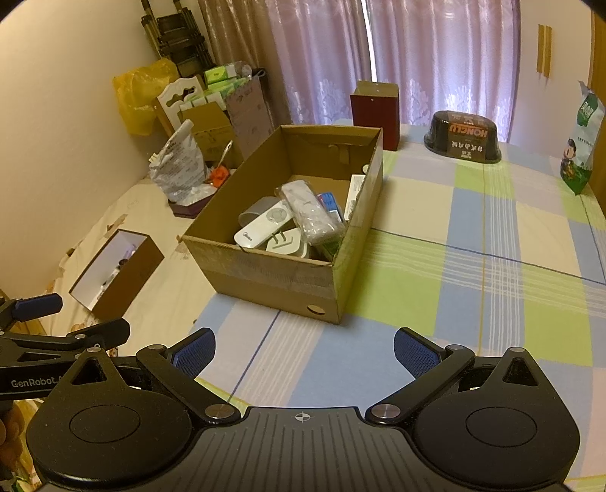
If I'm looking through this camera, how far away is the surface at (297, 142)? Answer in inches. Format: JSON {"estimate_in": 21.9}
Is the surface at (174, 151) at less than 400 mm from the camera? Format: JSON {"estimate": false}
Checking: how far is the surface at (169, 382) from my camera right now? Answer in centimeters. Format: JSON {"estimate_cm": 6.7}
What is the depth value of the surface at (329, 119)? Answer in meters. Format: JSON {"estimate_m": 1.631}
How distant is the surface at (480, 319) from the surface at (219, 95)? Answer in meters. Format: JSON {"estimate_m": 1.207}
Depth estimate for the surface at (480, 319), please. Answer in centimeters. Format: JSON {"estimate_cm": 33.9}
